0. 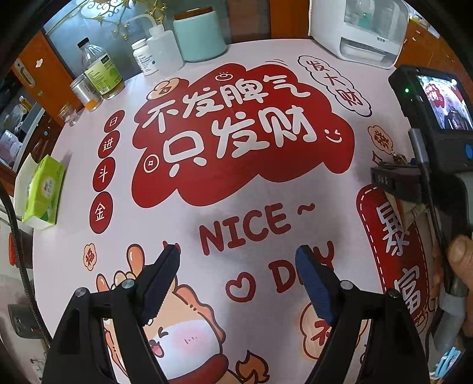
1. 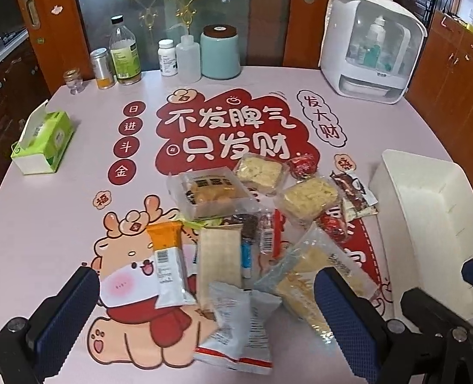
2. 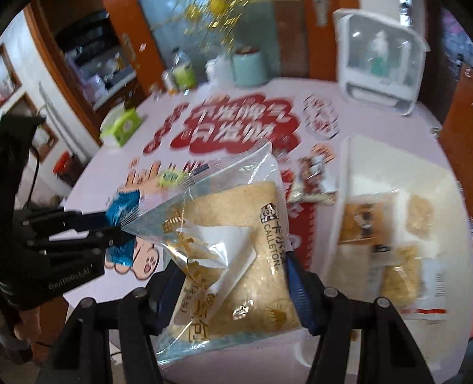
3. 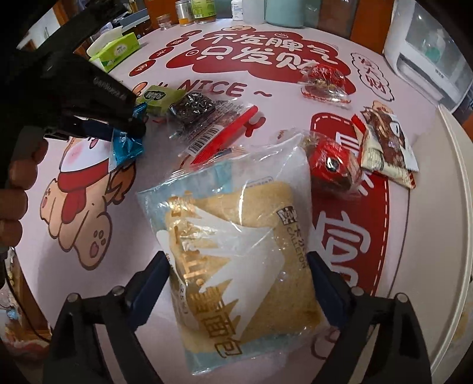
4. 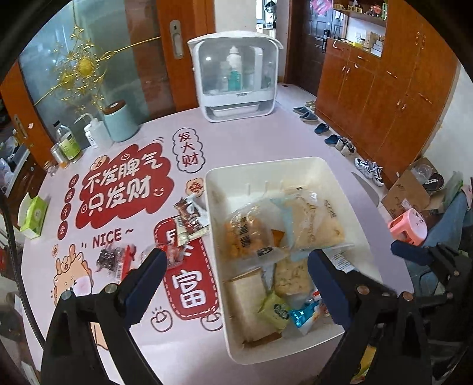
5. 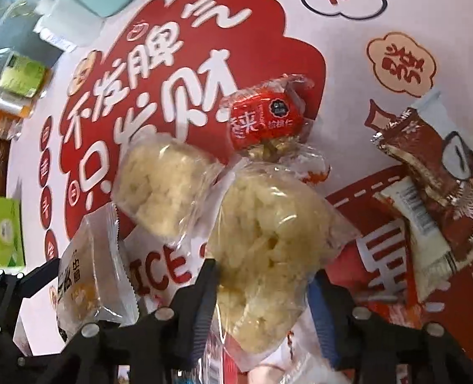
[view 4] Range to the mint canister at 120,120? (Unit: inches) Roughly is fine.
19 inches
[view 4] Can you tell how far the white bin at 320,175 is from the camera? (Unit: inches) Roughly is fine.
14 inches
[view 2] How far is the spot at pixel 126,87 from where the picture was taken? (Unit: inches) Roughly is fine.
53 inches
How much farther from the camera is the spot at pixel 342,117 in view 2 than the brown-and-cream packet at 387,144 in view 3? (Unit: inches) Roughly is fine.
12 inches
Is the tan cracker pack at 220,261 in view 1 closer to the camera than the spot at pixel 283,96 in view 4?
yes
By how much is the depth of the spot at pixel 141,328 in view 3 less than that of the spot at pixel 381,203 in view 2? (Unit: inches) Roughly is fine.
4 inches
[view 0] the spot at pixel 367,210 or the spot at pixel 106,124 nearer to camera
the spot at pixel 367,210
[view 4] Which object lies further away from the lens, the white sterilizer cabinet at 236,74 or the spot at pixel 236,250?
the white sterilizer cabinet at 236,74
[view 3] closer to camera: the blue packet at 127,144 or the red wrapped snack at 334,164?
the red wrapped snack
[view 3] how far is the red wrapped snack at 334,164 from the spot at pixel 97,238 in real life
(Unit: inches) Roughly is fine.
9 inches
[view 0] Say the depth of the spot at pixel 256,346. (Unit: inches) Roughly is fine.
5 inches
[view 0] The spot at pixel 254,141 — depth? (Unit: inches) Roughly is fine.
9 inches
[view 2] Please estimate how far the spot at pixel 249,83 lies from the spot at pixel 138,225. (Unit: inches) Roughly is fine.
24 inches
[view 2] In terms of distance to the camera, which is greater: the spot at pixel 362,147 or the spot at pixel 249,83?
the spot at pixel 249,83
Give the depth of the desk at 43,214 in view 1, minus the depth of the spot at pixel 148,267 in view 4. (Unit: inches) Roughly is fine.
12 inches
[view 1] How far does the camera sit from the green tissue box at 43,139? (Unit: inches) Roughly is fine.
16 inches
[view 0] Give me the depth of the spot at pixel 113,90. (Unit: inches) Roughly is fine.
13 inches
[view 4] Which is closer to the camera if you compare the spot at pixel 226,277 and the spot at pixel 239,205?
the spot at pixel 226,277
